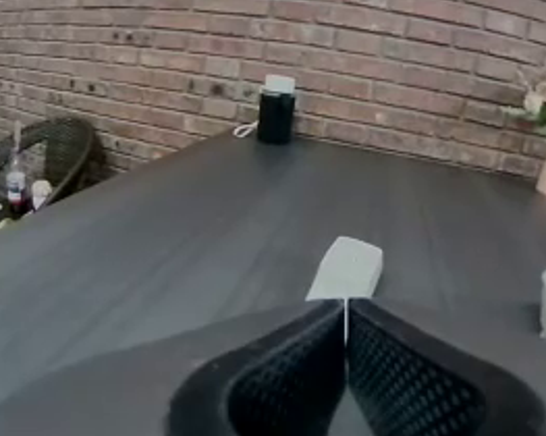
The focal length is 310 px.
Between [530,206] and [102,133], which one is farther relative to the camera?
[102,133]

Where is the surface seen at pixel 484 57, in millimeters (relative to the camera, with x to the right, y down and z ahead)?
(507, -374, 573)

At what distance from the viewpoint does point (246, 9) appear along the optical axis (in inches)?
28.20

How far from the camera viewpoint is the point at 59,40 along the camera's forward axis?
3.178 feet

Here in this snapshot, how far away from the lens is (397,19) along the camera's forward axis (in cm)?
60.7

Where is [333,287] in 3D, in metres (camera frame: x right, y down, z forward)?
(0.048, 0.058, 0.260)

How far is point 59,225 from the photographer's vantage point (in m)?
0.351

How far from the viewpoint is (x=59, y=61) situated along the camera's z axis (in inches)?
39.48

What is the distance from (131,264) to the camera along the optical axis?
31.4 centimetres

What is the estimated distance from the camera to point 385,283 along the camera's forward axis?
0.312m

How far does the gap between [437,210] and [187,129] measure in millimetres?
741

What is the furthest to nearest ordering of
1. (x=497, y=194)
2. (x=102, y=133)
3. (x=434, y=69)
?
(x=102, y=133), (x=434, y=69), (x=497, y=194)

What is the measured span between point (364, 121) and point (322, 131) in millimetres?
114

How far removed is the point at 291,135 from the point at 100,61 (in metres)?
0.736

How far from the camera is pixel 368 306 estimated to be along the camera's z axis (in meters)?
0.104

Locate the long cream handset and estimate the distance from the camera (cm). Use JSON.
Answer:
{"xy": [347, 268], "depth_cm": 26.3}

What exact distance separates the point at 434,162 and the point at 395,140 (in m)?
0.119
